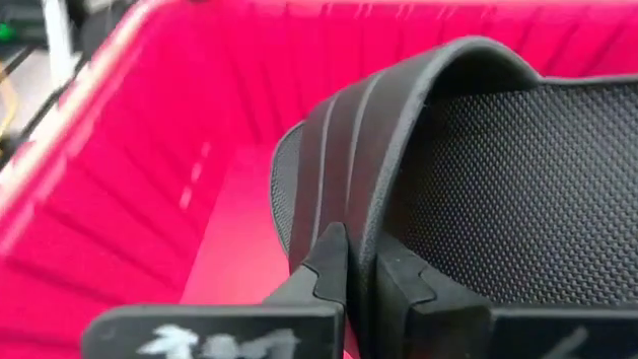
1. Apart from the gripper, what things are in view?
There is a black slide sandal with a ridged strap, a pinkish-red bin, and some blurry clutter beyond the bin at the top left.
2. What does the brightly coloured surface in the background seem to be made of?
It seems to be made of plastic.
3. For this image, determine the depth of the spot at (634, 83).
Approximately 4.7 in
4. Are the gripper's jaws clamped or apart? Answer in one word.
Clamped
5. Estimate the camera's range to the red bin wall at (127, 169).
Approximately 9.9 in
